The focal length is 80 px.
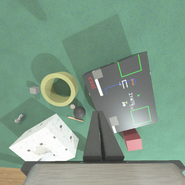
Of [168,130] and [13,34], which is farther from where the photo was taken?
[168,130]

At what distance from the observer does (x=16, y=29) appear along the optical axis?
235 mm

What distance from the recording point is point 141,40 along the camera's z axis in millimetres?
231

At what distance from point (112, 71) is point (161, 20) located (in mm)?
194

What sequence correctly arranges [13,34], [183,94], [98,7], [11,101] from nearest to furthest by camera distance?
1. [98,7]
2. [13,34]
3. [183,94]
4. [11,101]

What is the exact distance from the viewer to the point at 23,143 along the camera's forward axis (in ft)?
0.91

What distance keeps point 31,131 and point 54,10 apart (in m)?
0.38

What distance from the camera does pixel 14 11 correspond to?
22.2cm

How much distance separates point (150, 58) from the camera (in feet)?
0.80

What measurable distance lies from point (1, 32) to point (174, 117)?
2.044 feet

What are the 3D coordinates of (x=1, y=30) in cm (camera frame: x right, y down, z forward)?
(-25.9, -17.7, 23.7)

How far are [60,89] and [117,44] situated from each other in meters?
0.23

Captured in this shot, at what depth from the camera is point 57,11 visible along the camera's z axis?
21.7cm

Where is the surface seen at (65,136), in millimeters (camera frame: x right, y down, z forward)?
(-98, 159, 298)

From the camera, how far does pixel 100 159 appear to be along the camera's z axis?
2.76 inches

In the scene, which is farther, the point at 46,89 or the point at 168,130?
the point at 168,130

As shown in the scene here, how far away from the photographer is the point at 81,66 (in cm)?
26.0
